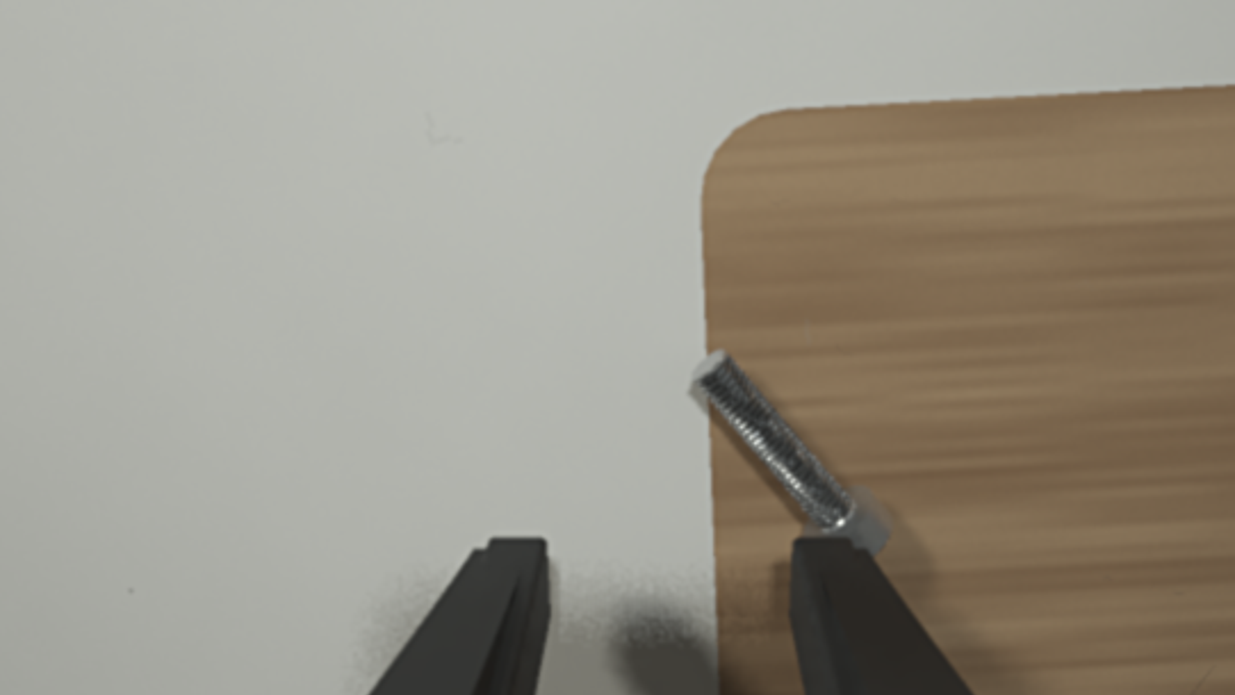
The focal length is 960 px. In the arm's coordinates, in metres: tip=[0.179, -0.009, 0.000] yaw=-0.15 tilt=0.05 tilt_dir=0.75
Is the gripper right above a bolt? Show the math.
Bolt: at (794, 459)
Spot straight below the gripper: (665, 515)
Gap right in the picture ≈ 0.016 m
Gap up in the picture ≈ 0.013 m
Picture right, in the arm's axes = (cos(yaw), sin(yaw)) = (cos(-0.15), sin(-0.15)) = (0.989, -0.149)
Picture up, in the arm's axes = (-sin(yaw), cos(yaw)) = (0.149, 0.989)
Move = gap right × picture right + gap up × picture up = 0.016 × (0.989, -0.149) + 0.013 × (0.149, 0.989) = (0.018, 0.010) m
Target = tip + move = (0.179, -0.009) + (0.018, 0.010) = (0.197, 0.001) m
Length of the move = √(0.018² + 0.010²) = 0.021 m
Lined up (within 0.02 m)? 0.021 ≥ 0.02, so no
